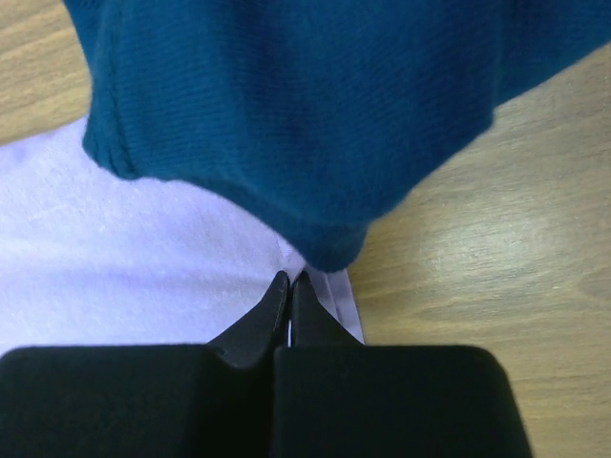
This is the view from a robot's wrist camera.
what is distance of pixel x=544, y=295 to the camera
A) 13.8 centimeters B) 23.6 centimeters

A

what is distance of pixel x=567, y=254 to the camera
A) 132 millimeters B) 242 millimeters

A

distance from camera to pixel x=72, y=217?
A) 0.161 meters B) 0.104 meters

A

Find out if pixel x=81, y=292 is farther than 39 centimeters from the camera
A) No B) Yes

A

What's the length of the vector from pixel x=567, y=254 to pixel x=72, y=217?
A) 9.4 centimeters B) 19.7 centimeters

B

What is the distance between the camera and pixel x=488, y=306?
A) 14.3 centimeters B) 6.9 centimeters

A

